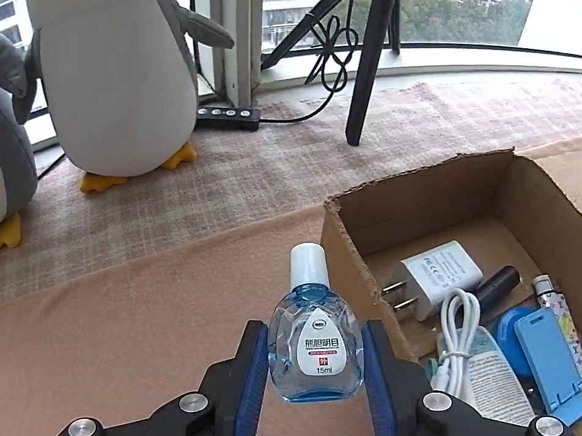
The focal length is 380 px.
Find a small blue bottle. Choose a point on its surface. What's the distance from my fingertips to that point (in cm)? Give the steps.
Where the fingertips would meet: pixel (314, 332), depth: about 13.1 cm
Small blue bottle: pixel (314, 336), depth: about 10.7 cm
Ahead = object depth - fingertip depth = 10.7 - 13.1 = -2.4 cm
Right of the fingertips: about 0.0 cm
Down from the fingertips: about -0.5 cm
Distance = sqrt(ahead^2 + right^2 + down^2) = sqrt((-2.4)^2 + 0.0^2 + (-0.5)^2) = 2.5 cm
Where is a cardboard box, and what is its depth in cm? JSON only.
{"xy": [497, 201], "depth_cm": 26.2}
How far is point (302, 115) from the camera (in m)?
0.335
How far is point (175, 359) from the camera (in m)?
0.188
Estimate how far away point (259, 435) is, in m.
0.168
